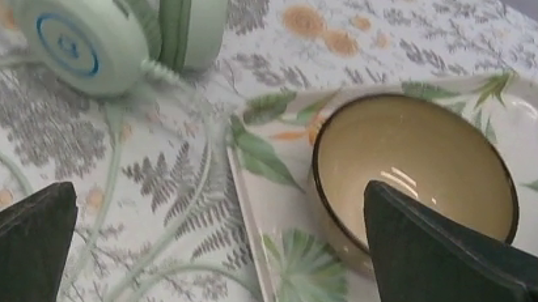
Input: If the bowl located at (403, 141) slid sideways at a constant speed, which way, right or left, would get it out of the photo later?
Output: Left
Input: If the headphones located at (87, 21) were moved farther out on its current side of the gripper, which way would it go in the image, right or left?
Output: Left
